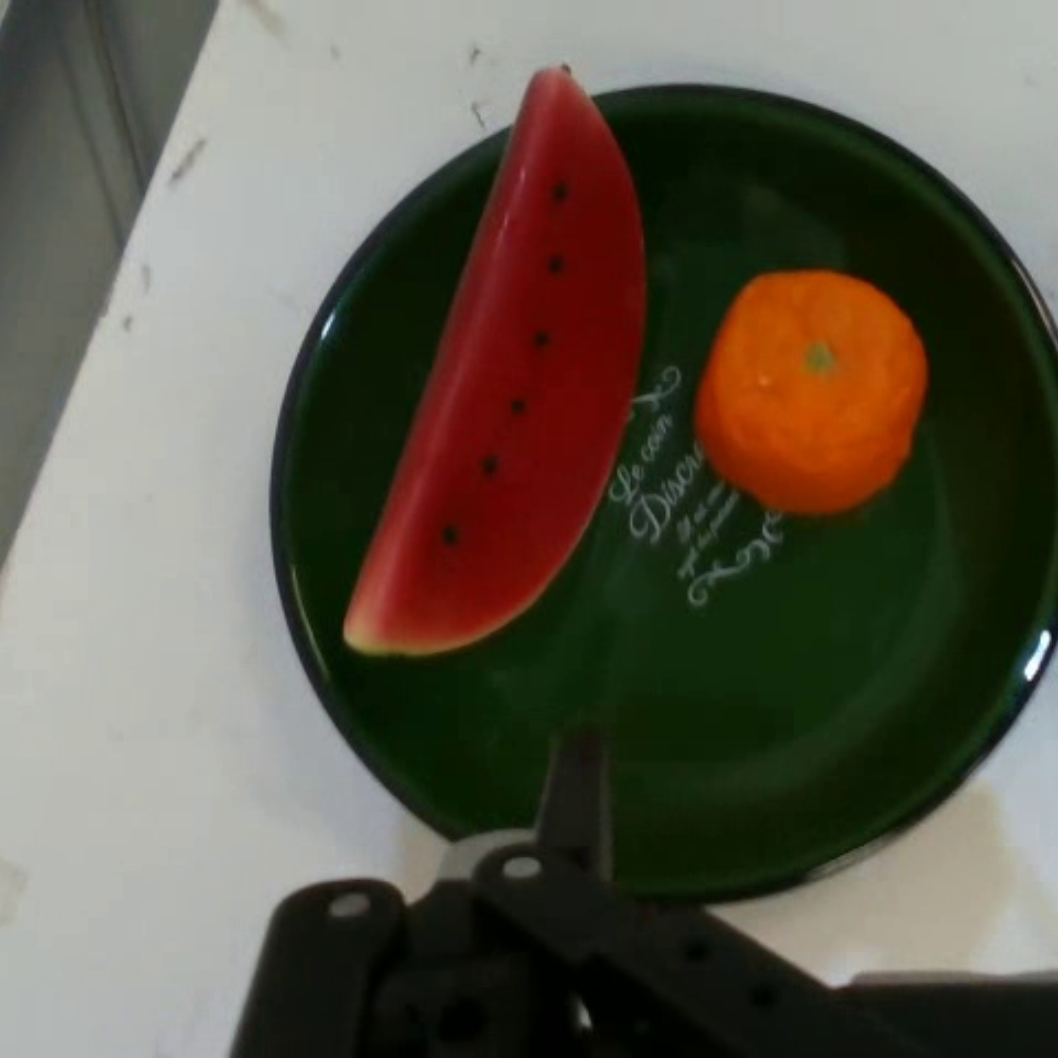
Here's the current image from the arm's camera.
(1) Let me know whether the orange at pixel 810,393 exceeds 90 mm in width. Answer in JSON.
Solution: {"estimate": false}
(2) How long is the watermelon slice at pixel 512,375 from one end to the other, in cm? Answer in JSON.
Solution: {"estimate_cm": 14.0}
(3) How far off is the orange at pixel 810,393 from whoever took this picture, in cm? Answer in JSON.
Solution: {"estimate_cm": 33.5}
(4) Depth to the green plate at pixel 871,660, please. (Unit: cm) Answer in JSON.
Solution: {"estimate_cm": 36.9}
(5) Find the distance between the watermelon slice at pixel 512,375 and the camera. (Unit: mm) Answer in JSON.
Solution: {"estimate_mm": 338}
